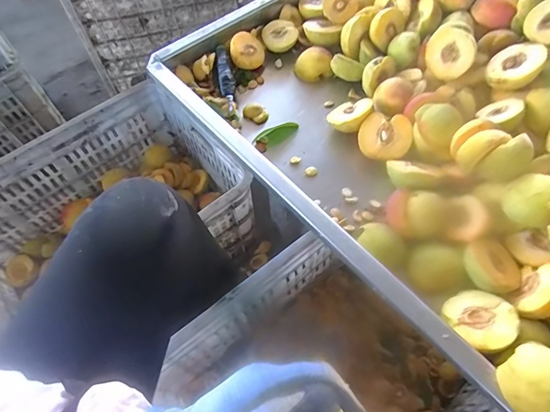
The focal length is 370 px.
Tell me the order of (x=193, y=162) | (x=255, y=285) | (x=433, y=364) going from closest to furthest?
1. (x=255, y=285)
2. (x=433, y=364)
3. (x=193, y=162)

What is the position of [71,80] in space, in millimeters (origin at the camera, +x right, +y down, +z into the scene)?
(-680, -419, 1247)

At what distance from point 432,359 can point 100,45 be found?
0.91 metres

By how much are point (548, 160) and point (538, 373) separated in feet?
0.81

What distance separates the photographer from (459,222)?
40.7 cm

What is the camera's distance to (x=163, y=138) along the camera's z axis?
0.92 meters

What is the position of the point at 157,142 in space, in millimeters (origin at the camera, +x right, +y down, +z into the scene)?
(-291, -157, 925)

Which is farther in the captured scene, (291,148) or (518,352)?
(291,148)

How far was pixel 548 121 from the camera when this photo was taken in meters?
0.44

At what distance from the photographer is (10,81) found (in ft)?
2.76

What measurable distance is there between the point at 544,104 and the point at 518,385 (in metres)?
0.32

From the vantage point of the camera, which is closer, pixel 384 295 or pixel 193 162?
pixel 384 295

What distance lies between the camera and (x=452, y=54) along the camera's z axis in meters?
0.49

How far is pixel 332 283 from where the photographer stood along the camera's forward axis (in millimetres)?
791

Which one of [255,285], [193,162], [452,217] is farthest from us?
[193,162]

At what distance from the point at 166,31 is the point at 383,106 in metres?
0.49

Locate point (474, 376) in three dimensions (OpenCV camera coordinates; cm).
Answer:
(17.2, 14.7, 32.1)

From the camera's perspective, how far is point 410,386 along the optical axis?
67.1cm

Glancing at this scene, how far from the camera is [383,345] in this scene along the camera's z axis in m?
0.70

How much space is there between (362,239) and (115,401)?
0.29 meters

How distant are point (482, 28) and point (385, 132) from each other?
23.1 cm

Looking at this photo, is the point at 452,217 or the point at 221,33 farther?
the point at 221,33

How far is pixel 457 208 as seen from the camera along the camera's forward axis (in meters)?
0.41
